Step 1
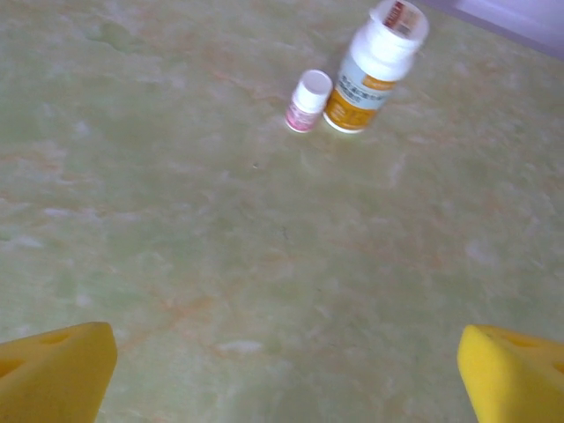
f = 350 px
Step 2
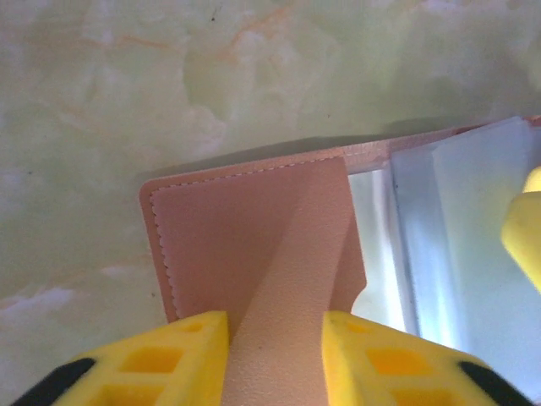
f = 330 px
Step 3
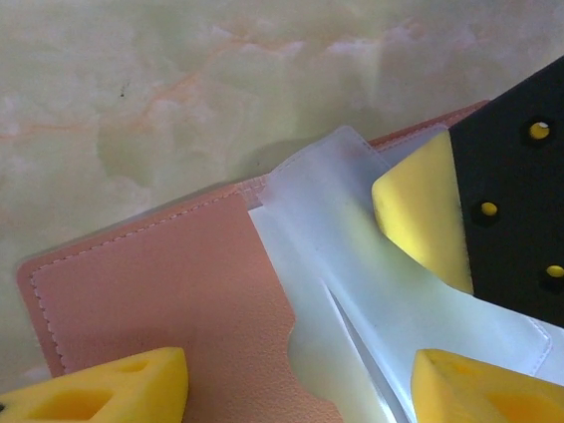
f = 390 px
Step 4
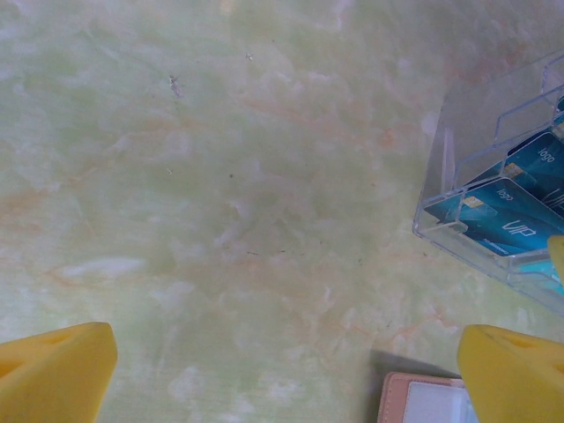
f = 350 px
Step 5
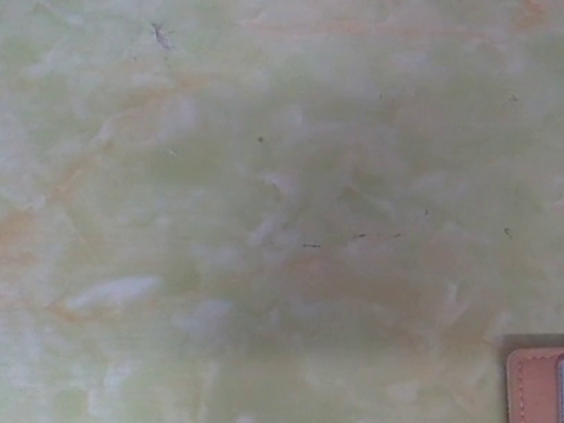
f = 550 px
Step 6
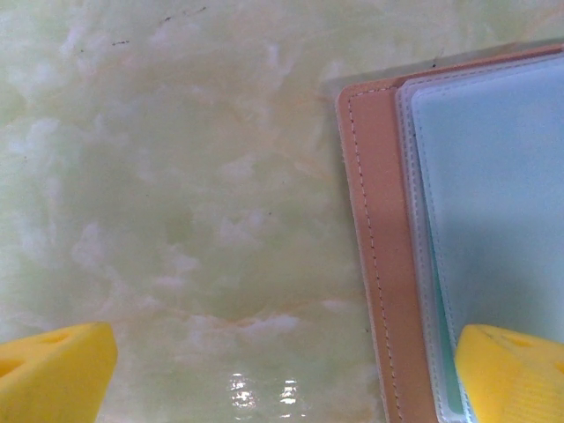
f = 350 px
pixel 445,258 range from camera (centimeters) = 9.3
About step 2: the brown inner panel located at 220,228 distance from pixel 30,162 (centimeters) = 5.2
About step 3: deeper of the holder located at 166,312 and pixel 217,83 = pixel 217,83
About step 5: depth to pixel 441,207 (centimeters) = 18.3
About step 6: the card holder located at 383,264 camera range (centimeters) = 10.1
